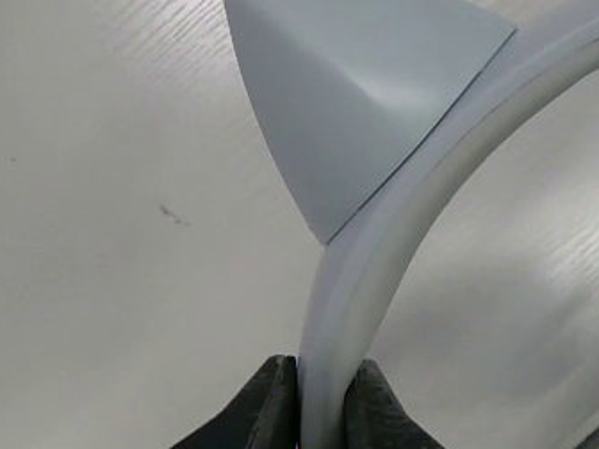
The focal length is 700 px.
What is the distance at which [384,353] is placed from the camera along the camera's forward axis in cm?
29.4

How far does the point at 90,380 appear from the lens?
29.0 centimetres

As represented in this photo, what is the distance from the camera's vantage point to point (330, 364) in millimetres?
116

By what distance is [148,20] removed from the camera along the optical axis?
28.9cm

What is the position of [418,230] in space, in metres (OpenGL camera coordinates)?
(0.019, -0.001, -0.112)

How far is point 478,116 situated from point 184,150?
199 millimetres

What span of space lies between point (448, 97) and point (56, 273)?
0.725ft

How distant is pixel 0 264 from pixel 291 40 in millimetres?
214

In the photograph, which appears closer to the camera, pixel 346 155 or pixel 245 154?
pixel 346 155

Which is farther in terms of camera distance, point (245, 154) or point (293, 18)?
point (245, 154)

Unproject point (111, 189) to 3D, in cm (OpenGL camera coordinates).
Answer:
(-7.5, 1.3, -28.9)

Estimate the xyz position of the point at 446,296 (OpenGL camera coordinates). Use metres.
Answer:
(0.063, -0.031, -0.294)

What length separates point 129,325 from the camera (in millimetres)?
290

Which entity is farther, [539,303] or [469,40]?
[539,303]

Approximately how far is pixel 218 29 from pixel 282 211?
76mm

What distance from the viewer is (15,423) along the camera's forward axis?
0.289m

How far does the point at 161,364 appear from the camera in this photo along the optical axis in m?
0.291

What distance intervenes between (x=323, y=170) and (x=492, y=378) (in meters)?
0.209

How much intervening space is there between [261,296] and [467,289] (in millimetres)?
88

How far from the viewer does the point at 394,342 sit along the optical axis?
29.3 centimetres

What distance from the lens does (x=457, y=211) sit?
0.293 metres
